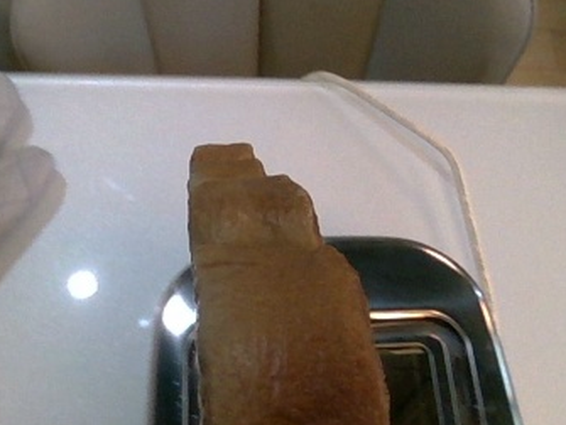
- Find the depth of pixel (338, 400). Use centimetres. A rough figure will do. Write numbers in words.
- six centimetres
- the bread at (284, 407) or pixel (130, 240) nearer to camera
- the bread at (284, 407)
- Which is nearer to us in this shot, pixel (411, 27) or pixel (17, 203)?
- pixel (17, 203)
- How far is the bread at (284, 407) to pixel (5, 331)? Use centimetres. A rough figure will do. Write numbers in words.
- forty-seven centimetres
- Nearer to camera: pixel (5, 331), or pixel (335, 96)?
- pixel (5, 331)
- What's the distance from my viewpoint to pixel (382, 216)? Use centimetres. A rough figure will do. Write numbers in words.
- fifty-five centimetres
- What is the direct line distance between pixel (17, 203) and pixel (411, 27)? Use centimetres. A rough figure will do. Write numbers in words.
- forty-two centimetres
